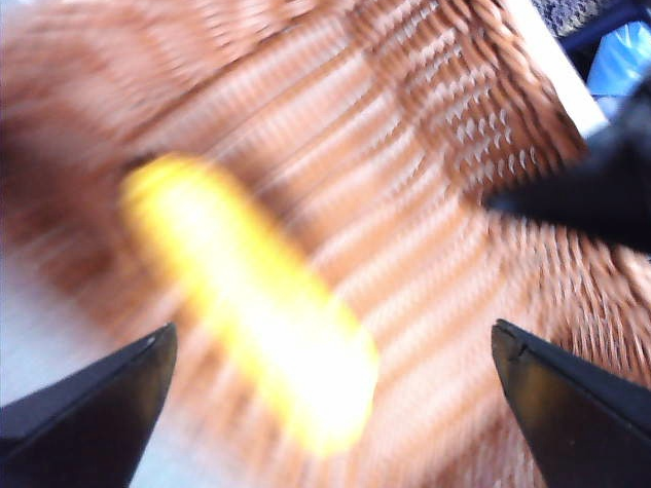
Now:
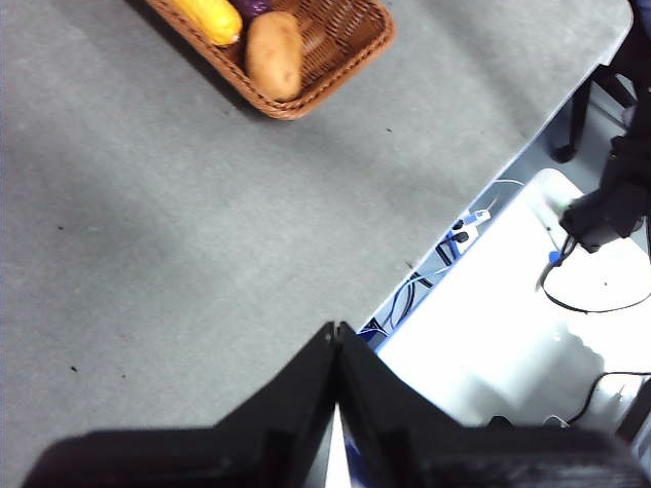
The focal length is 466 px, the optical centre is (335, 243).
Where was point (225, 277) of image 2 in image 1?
out of view
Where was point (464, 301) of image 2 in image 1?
out of view
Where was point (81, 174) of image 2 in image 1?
out of view
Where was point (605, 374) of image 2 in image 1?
out of view
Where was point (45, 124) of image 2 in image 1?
out of view
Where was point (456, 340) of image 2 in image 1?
out of view
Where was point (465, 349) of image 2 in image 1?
out of view
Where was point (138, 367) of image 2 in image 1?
out of view
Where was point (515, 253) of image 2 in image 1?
out of view
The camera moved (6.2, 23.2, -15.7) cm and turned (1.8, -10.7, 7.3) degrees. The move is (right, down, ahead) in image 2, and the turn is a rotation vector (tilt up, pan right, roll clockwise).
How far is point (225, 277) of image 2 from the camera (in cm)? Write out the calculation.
Same point in image 1: out of view, so can't triangulate
Depth ≈ 43.2 cm
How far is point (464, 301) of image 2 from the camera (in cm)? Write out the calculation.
Same point in image 1: out of view, so can't triangulate
Depth ≈ 49.5 cm
